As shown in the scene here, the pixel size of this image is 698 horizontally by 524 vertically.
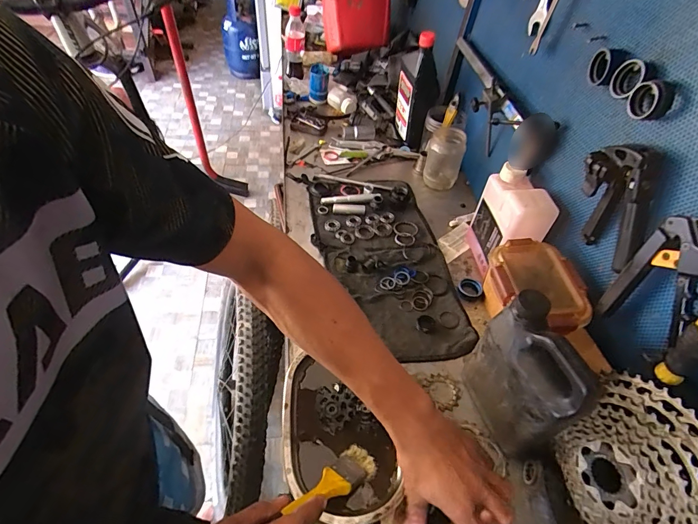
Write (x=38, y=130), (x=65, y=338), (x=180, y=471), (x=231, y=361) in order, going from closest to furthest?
(x=38, y=130) < (x=65, y=338) < (x=180, y=471) < (x=231, y=361)

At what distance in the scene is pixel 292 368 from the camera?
0.518 m

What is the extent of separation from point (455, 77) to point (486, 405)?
70.5cm

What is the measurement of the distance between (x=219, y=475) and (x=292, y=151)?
955 millimetres

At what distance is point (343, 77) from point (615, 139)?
0.788 metres

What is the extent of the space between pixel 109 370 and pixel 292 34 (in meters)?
1.014

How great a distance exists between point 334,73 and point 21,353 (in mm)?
1061

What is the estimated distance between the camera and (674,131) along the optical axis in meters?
0.399

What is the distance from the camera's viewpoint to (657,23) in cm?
41.9

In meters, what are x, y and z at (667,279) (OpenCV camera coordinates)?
(0.343, 0.019, 0.406)

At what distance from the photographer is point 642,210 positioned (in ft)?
1.387

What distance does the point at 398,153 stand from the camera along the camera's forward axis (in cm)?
90.1

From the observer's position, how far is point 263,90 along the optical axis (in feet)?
8.073

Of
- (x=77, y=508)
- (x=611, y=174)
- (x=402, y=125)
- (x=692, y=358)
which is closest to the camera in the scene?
(x=77, y=508)

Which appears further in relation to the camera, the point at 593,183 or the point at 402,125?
the point at 402,125

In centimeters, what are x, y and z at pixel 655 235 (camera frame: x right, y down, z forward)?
(32.5, -2.8, 39.9)

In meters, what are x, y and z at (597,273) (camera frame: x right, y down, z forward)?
(0.338, 0.016, 0.511)

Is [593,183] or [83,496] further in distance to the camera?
[593,183]

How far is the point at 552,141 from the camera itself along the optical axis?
567 millimetres

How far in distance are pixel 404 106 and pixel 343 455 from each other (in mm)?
745

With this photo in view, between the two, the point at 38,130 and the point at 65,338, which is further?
the point at 65,338

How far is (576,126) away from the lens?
531mm

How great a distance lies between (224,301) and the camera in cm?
125.2
